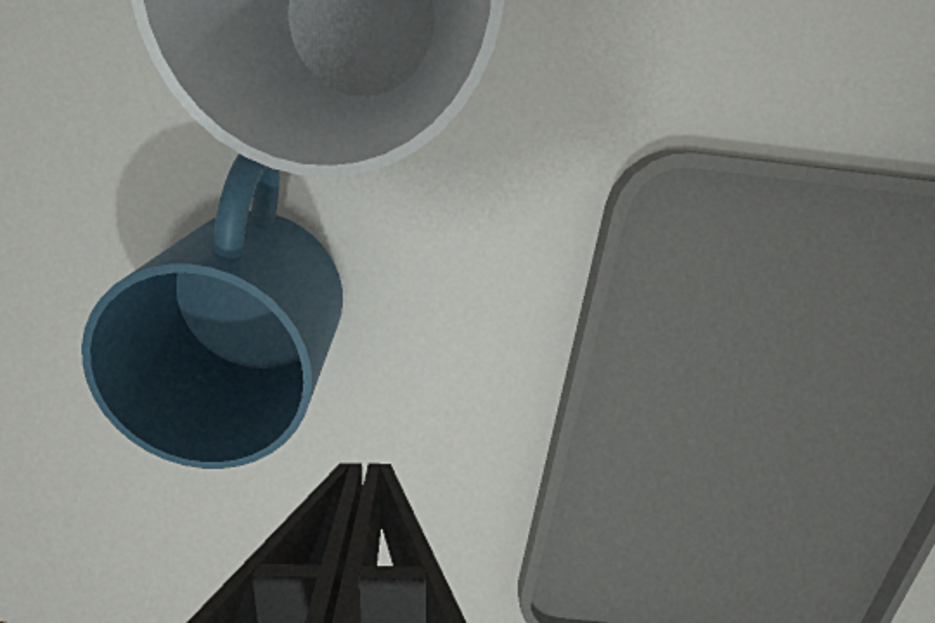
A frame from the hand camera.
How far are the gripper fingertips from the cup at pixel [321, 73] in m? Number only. 0.199
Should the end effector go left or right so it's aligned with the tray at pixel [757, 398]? right
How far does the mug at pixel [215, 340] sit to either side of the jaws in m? left by 0.094
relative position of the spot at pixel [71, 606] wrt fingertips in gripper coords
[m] left by 0.206, down by 0.230, forward by 0.201
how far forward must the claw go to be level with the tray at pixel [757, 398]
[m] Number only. 0.193
